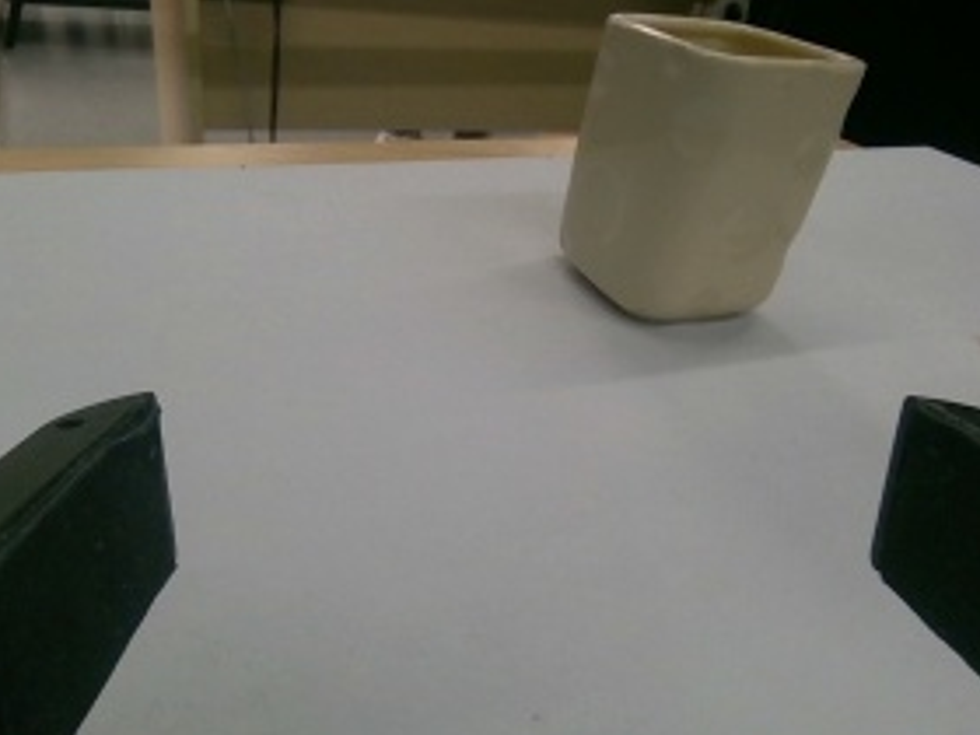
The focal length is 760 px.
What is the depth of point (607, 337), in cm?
31.6
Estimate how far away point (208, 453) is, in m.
0.229
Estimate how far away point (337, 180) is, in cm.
42.6
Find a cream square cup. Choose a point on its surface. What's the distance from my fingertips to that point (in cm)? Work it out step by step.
Where the fingertips would meet: at (509, 467), depth: about 11.4 cm
Cream square cup: at (719, 96), depth: about 26.6 cm
Forward = object depth - fingertip depth = 26.6 - 11.4 = 15.2 cm
Right of the fingertips: about 8.7 cm
Down from the fingertips: about -12.0 cm
Total distance = sqrt(forward^2 + right^2 + down^2) = sqrt(15.2^2 + 8.7^2 + (-12.0)^2) = 21.2 cm
